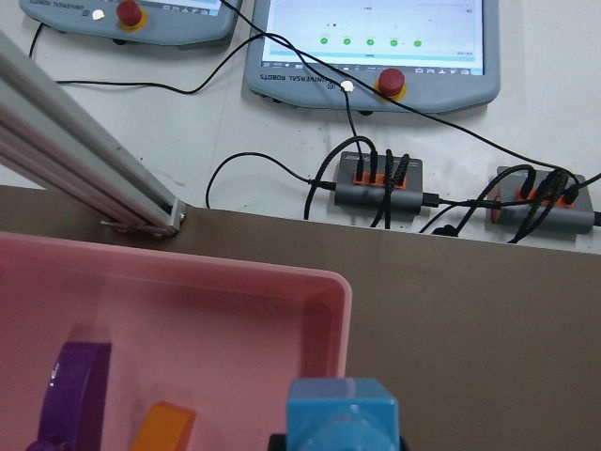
> Guess how far pixel (522, 112) is from the lens. Answer in a sentence.
From where the picture was taken, pixel (522, 112) is about 52.1 cm away.
> Can you estimate how far pixel (72, 265) is from pixel (88, 135)? Answer in a sentence.
A string stretched from pixel (88, 135) to pixel (72, 265) would measure 17.1 cm.
> Which is the more distant of pixel (72, 265) and pixel (207, 130)? Answer in a sentence.
Of the pair pixel (72, 265) and pixel (207, 130), the one farther out is pixel (207, 130).
